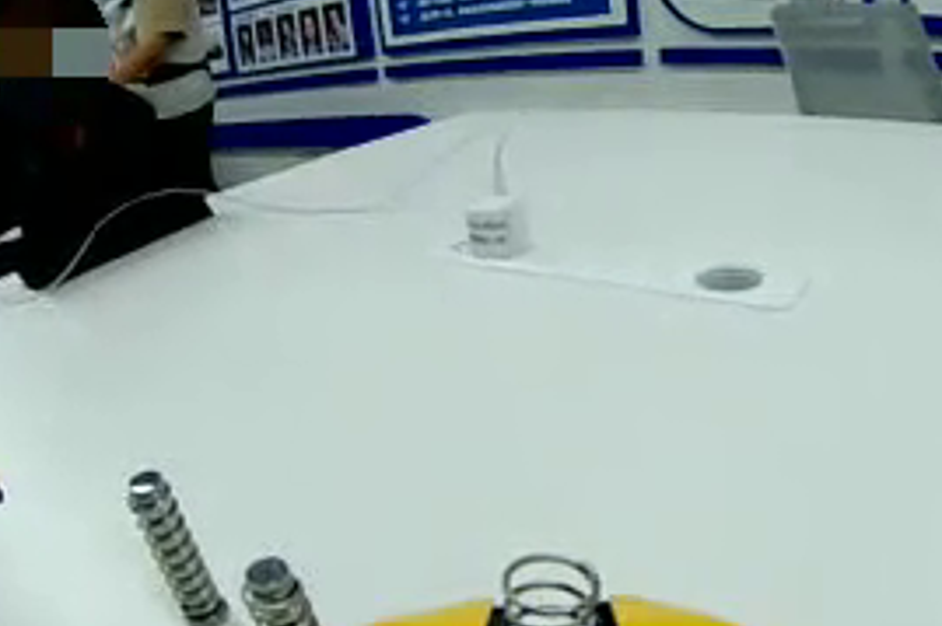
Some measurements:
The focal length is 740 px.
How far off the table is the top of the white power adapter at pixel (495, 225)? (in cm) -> It reaches 4.0 centimetres.
